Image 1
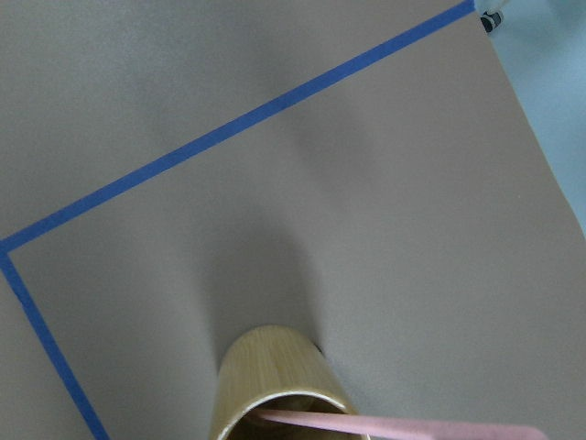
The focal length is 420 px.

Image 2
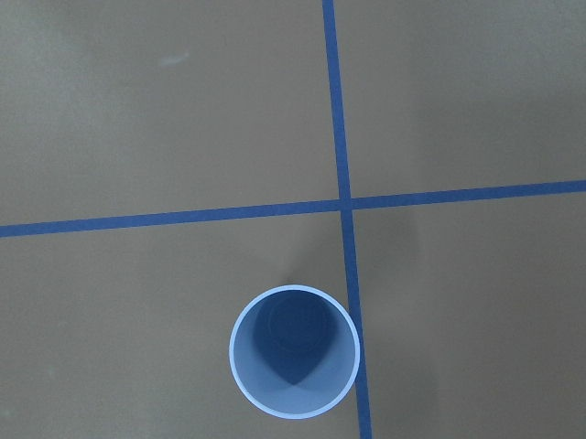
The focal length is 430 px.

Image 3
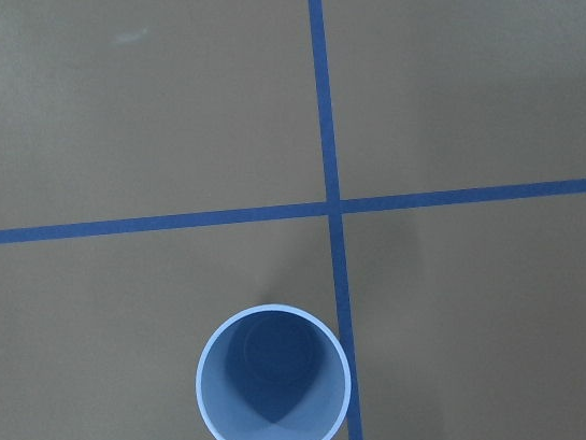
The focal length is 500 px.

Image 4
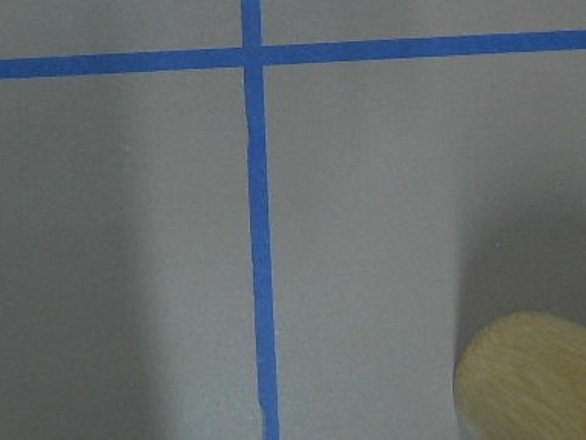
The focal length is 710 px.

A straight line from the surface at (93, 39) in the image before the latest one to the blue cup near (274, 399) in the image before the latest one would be 295mm long.
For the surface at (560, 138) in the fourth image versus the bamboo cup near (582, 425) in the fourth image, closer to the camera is the bamboo cup near (582, 425) in the fourth image.
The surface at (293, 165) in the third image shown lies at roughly 370mm from the camera.
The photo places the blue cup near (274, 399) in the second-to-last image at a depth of 331mm.
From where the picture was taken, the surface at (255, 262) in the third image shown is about 364mm away.
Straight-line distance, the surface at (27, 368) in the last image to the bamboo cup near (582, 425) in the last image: 260mm.
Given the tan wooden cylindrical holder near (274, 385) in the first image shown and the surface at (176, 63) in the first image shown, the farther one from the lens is the surface at (176, 63) in the first image shown.
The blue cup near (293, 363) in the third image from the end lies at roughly 341mm from the camera.
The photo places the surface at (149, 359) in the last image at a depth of 369mm.
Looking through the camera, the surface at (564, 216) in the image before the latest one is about 369mm away.
